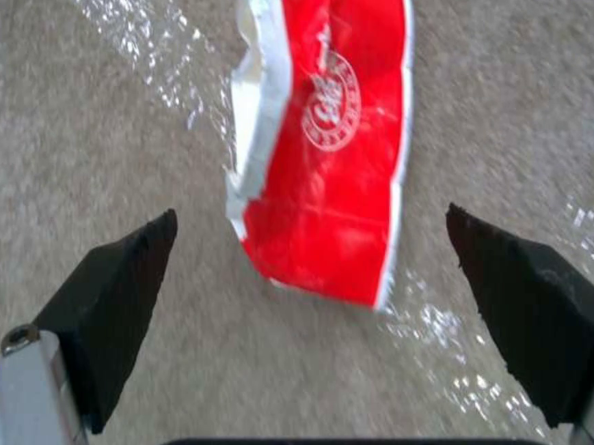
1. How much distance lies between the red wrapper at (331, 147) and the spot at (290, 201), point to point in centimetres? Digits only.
3.2
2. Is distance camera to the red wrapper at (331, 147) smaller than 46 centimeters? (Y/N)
Y
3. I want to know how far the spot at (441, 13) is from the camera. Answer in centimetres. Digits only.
22.4
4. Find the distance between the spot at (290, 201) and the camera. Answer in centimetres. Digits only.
18.6
